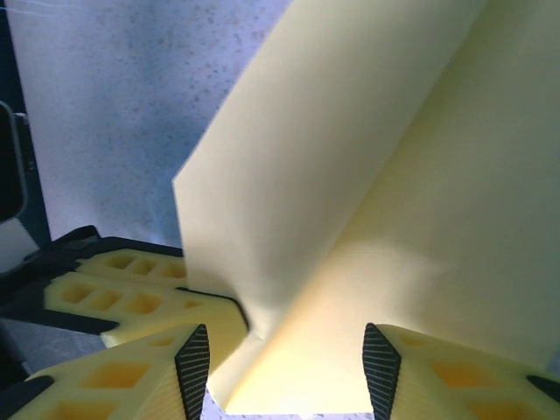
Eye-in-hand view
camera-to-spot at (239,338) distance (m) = 0.110
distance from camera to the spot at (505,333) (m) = 0.082
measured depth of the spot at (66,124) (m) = 0.372
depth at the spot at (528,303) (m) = 0.078
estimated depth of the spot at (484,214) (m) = 0.081
